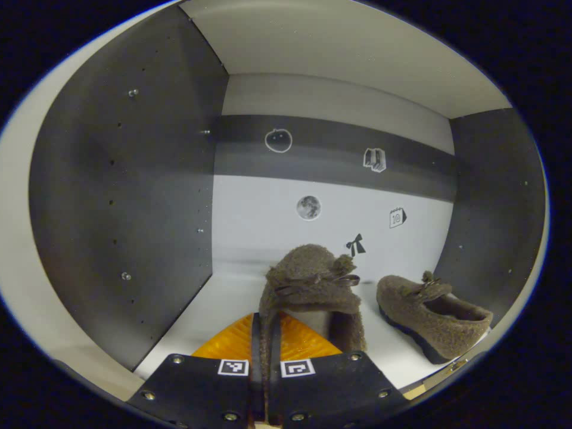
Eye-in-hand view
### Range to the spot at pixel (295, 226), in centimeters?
Close to 32.1 cm.

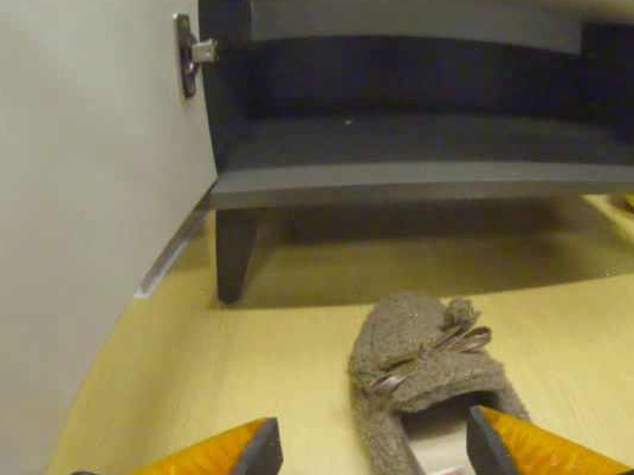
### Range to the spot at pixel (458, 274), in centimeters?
Close to 33.6 cm.

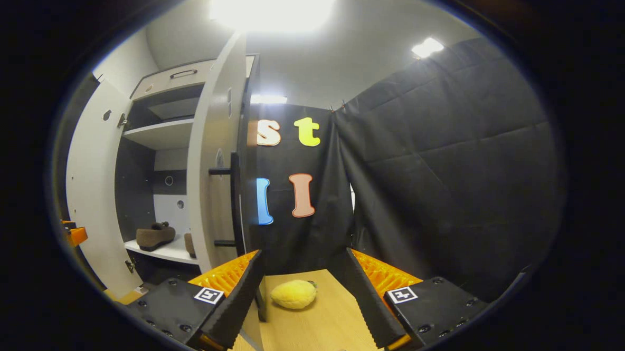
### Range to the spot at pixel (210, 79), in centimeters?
Close to 14.6 cm.

